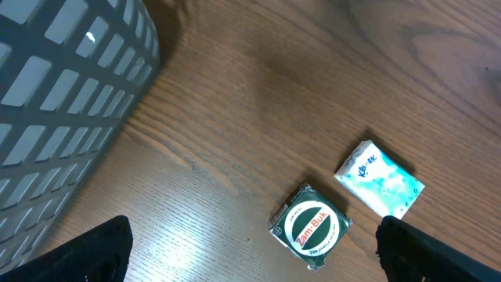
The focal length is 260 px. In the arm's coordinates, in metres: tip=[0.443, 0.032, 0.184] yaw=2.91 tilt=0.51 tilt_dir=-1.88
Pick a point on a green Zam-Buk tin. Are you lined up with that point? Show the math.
Green Zam-Buk tin: pixel (308, 225)
Where the gripper would land: (243, 180)
Gap right in the image ≈ 0.066 m
Gap up in the image ≈ -0.044 m
Image right, in the arm's axes = (cos(yaw), sin(yaw)) = (cos(2.91), sin(2.91)) = (-0.973, 0.230)
Image up, in the arm's axes = (-sin(yaw), cos(yaw)) = (-0.230, -0.973)
Move = gap right × image right + gap up × image up = 0.066 × (-0.973, 0.230) + (-0.044) × (-0.230, -0.973) = (-0.054, 0.058) m
New position = tip + move = (0.443, 0.032) + (-0.054, 0.058) = (0.389, 0.090) m
Length of the move = √((-0.054)² + 0.058²) = 0.079 m
Lined up (within 0.02 m)? 0.079 ≥ 0.02, so no
